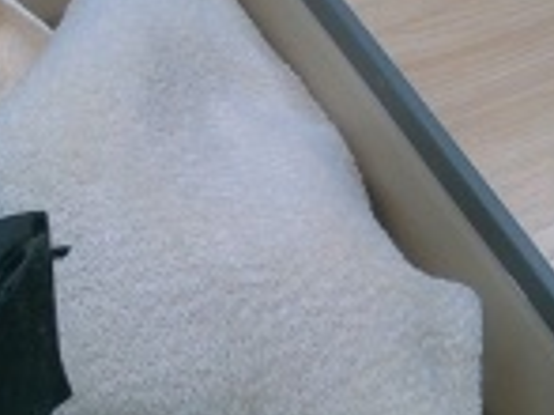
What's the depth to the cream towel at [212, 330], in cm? 15.3 centimeters.
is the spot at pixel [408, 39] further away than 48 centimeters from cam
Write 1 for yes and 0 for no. 0
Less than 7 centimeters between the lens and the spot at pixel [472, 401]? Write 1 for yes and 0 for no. 0
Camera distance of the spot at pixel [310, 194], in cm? 18.2 centimeters.
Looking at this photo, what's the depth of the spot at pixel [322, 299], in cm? 16.0 centimeters.
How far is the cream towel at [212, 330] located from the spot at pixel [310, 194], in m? 0.043 meters.
